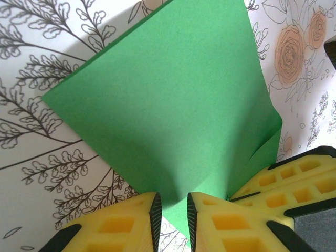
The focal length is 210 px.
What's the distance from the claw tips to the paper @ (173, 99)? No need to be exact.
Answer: 2 in
